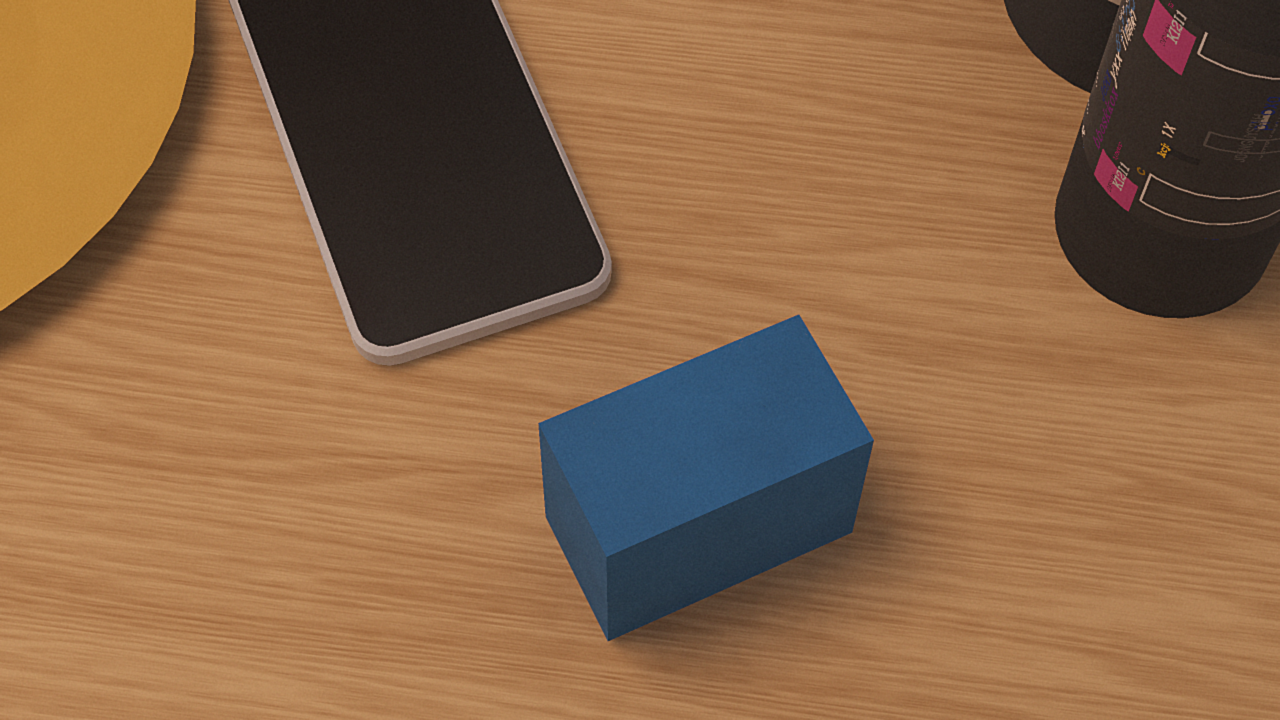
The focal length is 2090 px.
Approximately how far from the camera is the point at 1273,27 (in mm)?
453

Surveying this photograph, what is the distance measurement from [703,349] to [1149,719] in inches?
5.84

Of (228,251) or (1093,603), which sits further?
(228,251)

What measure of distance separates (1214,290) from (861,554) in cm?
11.9

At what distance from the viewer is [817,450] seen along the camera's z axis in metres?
0.484

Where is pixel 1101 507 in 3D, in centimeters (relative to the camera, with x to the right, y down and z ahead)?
(11.8, 3.8, 53.5)

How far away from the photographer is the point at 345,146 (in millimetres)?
577

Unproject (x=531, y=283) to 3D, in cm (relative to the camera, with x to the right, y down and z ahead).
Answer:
(-2.9, -2.0, 55.6)

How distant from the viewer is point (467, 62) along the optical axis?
591mm

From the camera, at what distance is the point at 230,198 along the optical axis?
57.8cm

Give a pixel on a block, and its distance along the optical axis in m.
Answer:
[703,475], 0.480 m

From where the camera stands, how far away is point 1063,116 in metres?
0.594

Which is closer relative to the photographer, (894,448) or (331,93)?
(894,448)

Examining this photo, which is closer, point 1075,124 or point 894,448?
point 894,448

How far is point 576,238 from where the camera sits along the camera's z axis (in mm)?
563

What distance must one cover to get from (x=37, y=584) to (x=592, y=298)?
0.161 m

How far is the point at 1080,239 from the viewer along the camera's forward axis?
21.98 inches

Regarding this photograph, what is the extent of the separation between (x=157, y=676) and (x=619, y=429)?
0.131m
